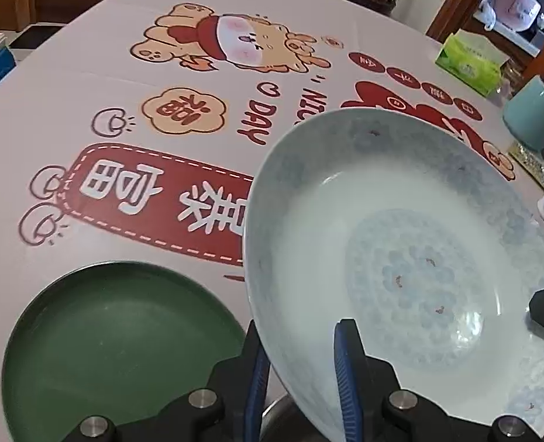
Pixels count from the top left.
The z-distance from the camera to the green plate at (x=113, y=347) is 216 mm.
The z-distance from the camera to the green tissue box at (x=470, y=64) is 591 mm.
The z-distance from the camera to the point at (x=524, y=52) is 1246 mm.
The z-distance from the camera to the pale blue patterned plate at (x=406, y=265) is 156 mm.
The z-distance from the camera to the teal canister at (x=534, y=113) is 513 mm.
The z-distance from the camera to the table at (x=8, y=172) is 274 mm.
